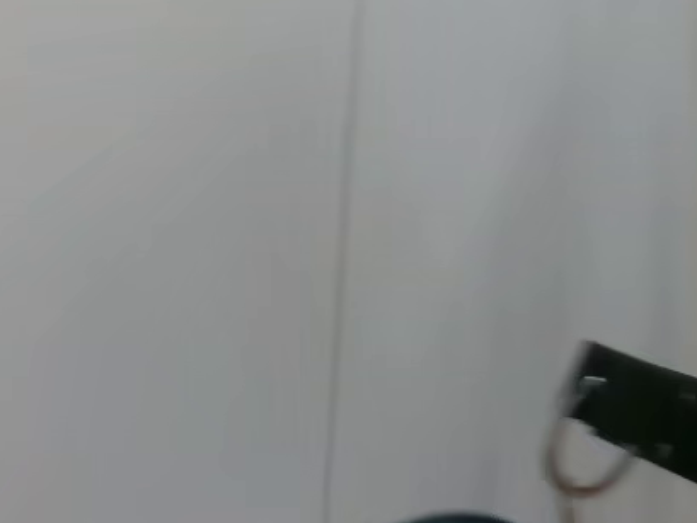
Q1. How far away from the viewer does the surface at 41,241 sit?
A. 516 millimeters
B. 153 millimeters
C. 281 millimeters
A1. A.

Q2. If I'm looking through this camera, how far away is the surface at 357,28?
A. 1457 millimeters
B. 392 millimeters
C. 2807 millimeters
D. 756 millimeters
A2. D.

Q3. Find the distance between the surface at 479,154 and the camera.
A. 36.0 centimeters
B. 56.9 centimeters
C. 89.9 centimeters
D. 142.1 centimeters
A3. C.

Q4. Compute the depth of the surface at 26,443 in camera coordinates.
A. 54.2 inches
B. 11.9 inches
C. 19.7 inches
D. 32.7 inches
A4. C.

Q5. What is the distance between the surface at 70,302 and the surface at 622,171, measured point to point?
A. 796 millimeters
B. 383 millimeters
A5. A.

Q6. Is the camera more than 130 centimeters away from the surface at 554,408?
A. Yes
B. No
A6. B.

